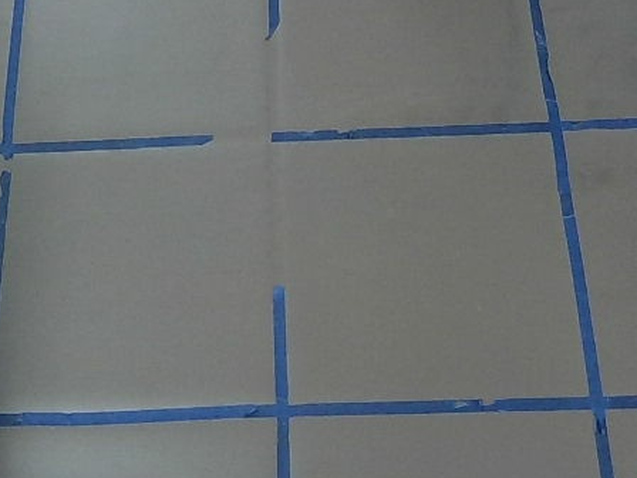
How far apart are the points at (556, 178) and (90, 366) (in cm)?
42.4
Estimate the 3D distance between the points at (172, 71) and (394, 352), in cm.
32.2
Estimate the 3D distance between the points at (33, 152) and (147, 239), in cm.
13.9
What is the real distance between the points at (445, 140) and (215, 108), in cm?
20.7
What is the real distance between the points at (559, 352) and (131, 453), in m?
0.349
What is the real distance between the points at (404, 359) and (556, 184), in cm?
20.4
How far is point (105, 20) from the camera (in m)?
0.945
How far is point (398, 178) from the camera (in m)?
0.862
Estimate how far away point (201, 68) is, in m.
0.915
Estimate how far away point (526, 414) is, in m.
0.771
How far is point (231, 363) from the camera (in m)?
0.801
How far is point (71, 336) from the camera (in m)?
0.820
